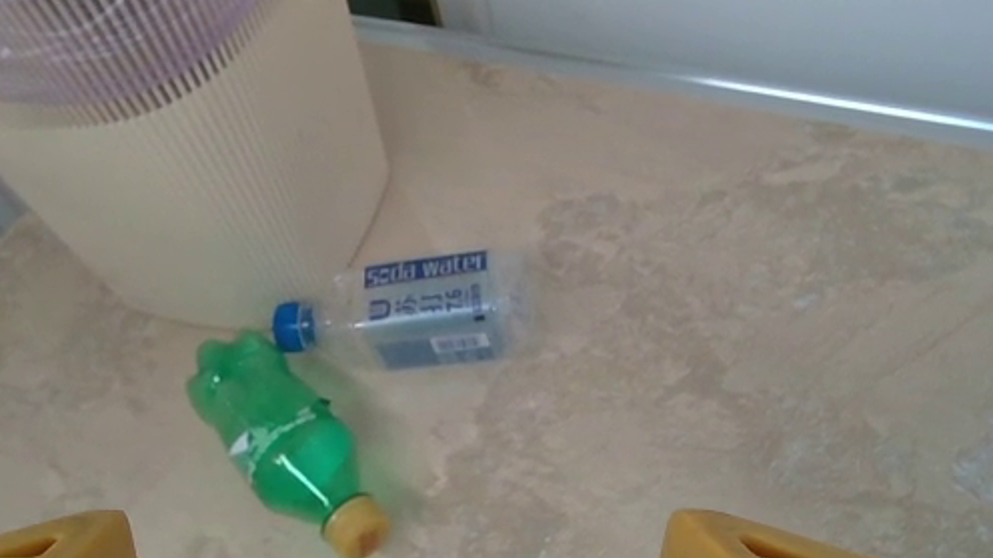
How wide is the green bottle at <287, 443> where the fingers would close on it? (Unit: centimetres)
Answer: Close to 5.6 centimetres.
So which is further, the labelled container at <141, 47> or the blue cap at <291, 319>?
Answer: The blue cap is farther.
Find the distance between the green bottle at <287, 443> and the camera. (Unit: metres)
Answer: About 0.415 metres.
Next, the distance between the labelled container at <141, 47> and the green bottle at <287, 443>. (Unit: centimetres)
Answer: They're about 21.1 centimetres apart.
